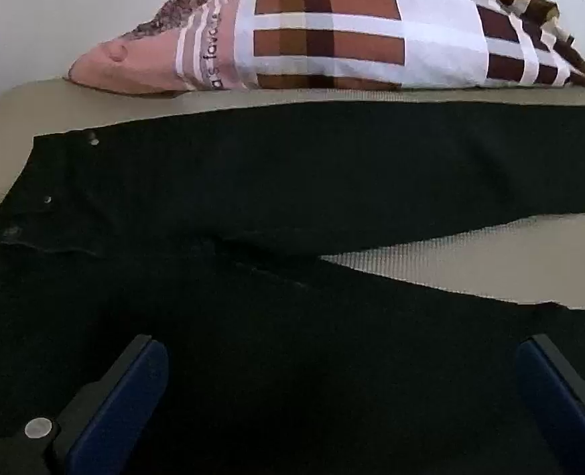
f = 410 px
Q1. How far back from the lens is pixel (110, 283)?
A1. about 263 mm

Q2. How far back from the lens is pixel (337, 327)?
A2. about 226 mm

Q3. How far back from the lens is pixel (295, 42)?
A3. about 393 mm

